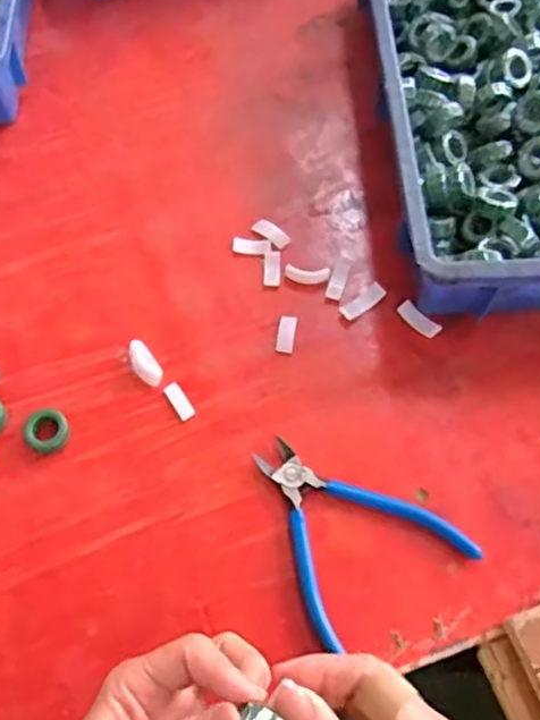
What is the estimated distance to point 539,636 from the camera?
1.344ft

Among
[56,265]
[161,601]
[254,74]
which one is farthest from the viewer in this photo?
[254,74]

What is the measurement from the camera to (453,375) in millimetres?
504

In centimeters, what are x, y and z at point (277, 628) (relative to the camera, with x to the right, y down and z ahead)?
(0.4, 16.7, 41.9)

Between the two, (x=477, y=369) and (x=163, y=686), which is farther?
(x=477, y=369)

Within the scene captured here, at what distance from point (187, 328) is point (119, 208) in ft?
0.440

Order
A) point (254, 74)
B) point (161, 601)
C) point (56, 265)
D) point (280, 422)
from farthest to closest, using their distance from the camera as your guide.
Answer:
point (254, 74), point (56, 265), point (280, 422), point (161, 601)

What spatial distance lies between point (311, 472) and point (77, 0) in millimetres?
566

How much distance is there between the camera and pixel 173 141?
2.013 ft

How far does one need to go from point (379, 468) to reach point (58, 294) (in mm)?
287

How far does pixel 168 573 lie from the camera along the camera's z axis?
43.6cm

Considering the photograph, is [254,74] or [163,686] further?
[254,74]

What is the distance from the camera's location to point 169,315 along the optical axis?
53.0cm

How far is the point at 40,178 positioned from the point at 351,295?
295 millimetres

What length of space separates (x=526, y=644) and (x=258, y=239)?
344mm

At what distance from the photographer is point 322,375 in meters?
0.502

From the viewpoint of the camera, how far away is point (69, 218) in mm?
573

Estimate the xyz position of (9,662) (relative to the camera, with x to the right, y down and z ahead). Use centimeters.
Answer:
(-16.3, 18.9, 41.1)

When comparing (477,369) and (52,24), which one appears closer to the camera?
(477,369)

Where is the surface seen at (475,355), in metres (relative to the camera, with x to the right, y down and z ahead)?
(0.150, -0.003, 0.511)

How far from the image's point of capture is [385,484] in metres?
0.464

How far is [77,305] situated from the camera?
0.538 metres

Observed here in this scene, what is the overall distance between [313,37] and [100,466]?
1.533ft
